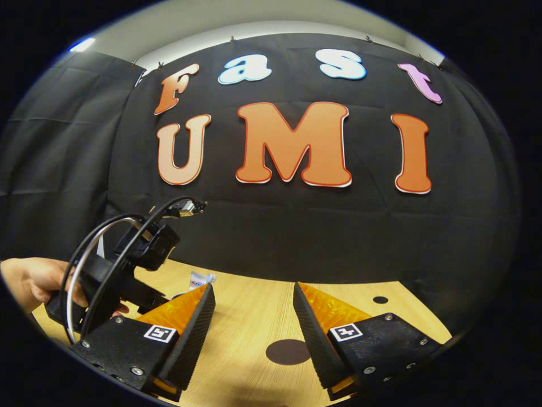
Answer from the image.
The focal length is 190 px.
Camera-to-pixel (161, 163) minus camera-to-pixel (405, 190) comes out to 8.1 inches.
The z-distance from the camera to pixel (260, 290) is 21.1 inches.
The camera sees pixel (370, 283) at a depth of 21.0 inches.
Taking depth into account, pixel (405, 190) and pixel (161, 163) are 36.0 inches apart.
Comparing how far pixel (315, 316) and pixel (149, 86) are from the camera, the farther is pixel (149, 86).
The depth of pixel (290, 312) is 16.3 inches.
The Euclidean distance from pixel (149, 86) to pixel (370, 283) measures 58.3 inches.
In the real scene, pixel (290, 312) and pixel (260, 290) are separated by 6.0 inches, point to point.
